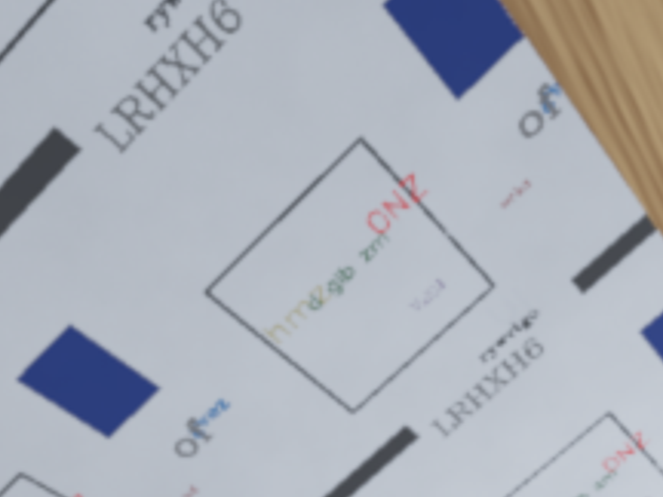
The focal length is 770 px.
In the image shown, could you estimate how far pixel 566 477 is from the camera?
25.9cm

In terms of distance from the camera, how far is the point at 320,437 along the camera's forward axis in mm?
228

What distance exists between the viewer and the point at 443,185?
0.678 ft

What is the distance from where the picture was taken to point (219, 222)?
196mm

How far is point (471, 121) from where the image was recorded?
0.202 metres

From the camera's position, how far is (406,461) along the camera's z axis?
9.44 inches

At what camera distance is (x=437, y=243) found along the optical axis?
8.37 inches
